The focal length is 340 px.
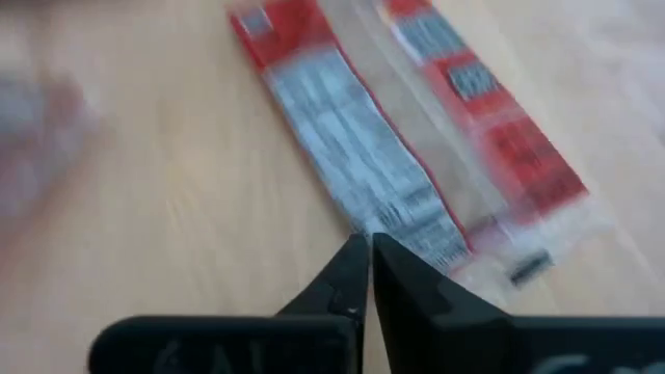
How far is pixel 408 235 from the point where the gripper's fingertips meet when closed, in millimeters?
26

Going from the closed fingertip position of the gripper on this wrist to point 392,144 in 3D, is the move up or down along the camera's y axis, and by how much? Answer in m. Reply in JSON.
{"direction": "up", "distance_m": 0.037}

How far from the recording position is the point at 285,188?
13.9 centimetres

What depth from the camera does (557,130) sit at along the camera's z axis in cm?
16.2

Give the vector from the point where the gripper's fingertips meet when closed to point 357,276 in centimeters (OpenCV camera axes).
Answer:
(-0.5, 0.1, -3.6)

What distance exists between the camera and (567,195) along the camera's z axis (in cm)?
14.3

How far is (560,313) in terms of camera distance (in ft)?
0.413

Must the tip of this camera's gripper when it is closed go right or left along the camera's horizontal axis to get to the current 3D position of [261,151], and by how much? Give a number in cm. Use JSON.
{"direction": "left", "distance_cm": 4.2}

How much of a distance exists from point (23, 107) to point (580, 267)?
0.803 feet

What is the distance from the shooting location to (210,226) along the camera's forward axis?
13.0 centimetres

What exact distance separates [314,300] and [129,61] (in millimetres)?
159

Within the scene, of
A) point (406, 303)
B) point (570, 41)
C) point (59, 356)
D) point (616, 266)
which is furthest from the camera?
point (570, 41)

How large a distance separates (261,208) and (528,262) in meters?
0.108

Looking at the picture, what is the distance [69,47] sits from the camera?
16.1 cm

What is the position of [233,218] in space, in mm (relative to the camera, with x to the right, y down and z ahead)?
(-40, 12, 132)

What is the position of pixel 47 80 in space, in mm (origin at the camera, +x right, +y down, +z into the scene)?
(-132, -50, 152)

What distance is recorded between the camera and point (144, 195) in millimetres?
133

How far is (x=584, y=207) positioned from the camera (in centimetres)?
14.5

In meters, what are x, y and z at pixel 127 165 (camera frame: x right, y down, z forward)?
(-0.086, -0.009, 0.138)

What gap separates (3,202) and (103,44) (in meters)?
0.086

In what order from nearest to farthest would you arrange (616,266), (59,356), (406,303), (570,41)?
(406,303), (59,356), (616,266), (570,41)

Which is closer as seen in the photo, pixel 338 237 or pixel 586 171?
pixel 338 237

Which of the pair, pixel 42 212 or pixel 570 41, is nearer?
pixel 42 212

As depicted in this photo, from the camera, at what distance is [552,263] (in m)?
0.133

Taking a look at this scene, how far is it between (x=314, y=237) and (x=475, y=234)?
0.063 m

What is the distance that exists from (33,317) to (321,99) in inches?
5.22
